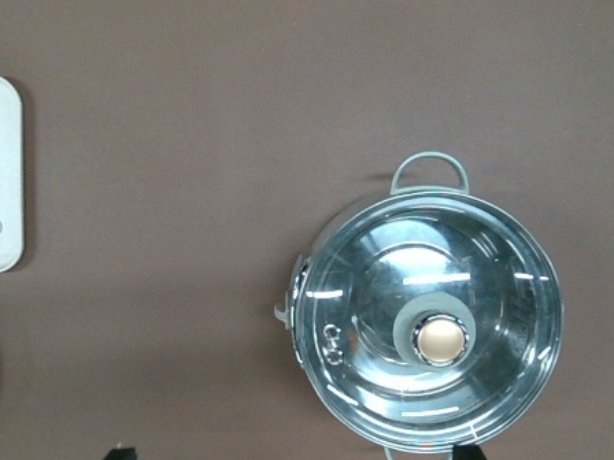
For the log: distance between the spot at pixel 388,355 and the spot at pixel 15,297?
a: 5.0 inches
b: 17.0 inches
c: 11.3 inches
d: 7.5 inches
b
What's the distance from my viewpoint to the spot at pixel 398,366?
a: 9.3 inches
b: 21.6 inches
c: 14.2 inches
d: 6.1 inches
b
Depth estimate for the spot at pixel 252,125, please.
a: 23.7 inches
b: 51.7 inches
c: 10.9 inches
a
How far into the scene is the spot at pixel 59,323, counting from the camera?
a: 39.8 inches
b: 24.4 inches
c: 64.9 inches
b
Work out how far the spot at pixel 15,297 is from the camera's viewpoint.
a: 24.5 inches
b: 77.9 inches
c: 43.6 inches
a
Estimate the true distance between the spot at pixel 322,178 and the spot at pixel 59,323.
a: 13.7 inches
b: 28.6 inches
a
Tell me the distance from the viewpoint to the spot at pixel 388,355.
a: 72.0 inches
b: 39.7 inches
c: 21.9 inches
c
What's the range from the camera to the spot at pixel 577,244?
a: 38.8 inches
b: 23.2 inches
b
